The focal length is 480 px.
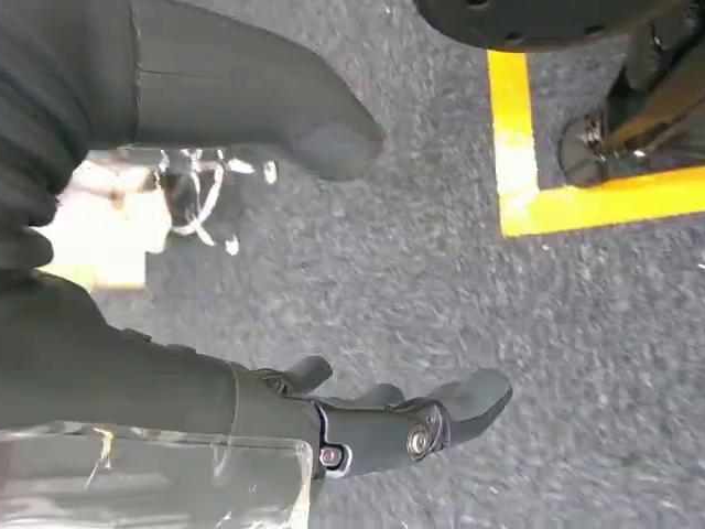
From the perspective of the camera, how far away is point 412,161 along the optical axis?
83.1cm

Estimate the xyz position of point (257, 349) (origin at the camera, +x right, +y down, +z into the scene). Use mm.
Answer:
(-218, 197, 1112)

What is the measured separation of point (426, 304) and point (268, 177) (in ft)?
1.642

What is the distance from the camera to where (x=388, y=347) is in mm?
863

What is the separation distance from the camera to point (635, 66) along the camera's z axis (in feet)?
1.219

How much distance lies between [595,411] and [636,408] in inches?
2.04

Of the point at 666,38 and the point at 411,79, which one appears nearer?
the point at 666,38

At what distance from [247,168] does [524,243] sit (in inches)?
26.89

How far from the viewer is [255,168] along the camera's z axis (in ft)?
3.644

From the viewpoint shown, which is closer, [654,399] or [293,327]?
[654,399]

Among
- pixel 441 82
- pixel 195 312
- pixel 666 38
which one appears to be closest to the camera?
pixel 666 38

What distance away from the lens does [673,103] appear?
392 mm

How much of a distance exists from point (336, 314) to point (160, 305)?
0.673 metres

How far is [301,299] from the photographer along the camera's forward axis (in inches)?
40.18

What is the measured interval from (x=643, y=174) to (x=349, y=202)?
1.676 feet

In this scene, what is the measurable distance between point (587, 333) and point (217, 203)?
2.975 ft

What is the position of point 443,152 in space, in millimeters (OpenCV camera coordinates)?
(152, -187, 789)

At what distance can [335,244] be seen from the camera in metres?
0.957

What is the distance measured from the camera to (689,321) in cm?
55.4

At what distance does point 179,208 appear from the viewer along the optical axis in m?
1.247

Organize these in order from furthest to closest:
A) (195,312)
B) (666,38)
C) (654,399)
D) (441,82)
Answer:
(195,312)
(441,82)
(654,399)
(666,38)

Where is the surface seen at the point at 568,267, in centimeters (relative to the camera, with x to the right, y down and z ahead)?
(30.3, 0.4, 64.9)
